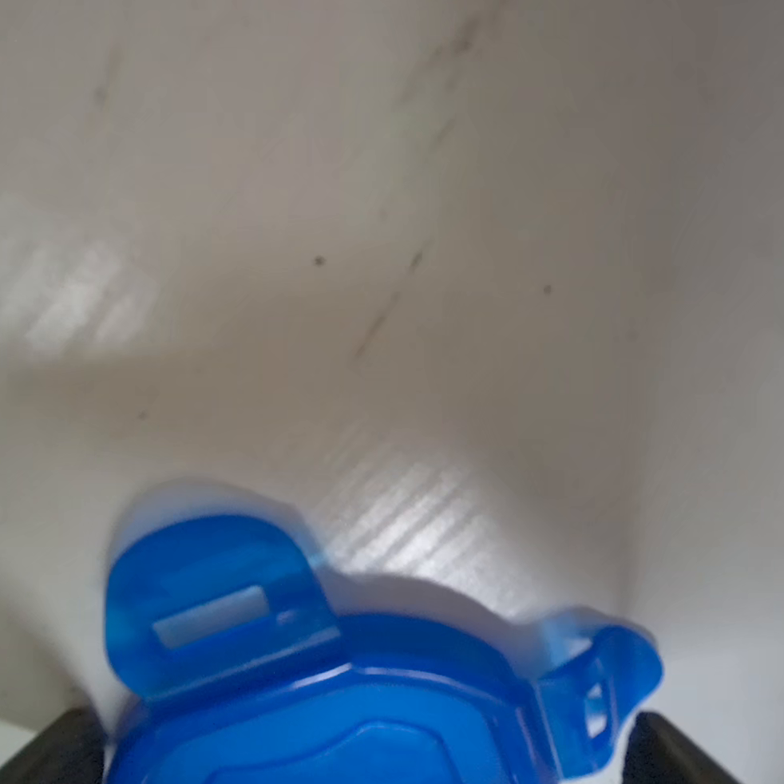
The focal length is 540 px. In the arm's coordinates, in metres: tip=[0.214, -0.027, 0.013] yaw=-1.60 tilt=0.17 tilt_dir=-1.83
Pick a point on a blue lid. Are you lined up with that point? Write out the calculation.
Blue lid: pixel (341, 755)
Spot straight below the gripper: (363, 739)
Error right in the image ≈ -0.004 m
Error up in the image ≈ 0.001 m
Image right, in the arm's axes = (cos(yaw), sin(yaw)) = (cos(-1.60), sin(-1.60)) = (-0.029, -1.000)
Image up, in the arm's axes = (-sin(yaw), cos(yaw)) = (1.000, -0.029)
Move = error right × image right + error up × image up = -0.004 × (-0.029, -1.000) + 0.001 × (1.000, -0.029) = (0.001, 0.004) m
Goal = tip + move = (0.214, -0.027) + (0.001, 0.004) = (0.215, -0.023) m
Length of the move = √(0.001² + 0.004²) = 0.004 m
Lined up (within 0.02 m)? 0.004 < 0.02, so yes
